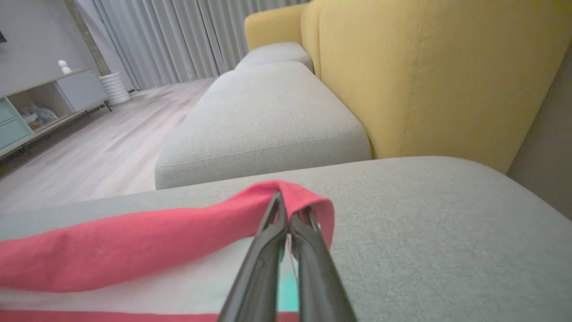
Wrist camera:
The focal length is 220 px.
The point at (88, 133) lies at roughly 2.022 m from the camera.
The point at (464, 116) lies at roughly 0.418 m from the camera.
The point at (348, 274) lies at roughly 0.201 m from the camera.
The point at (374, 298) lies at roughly 0.182 m from the camera.
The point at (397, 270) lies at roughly 0.199 m from the camera.
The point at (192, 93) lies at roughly 2.641 m from the camera.
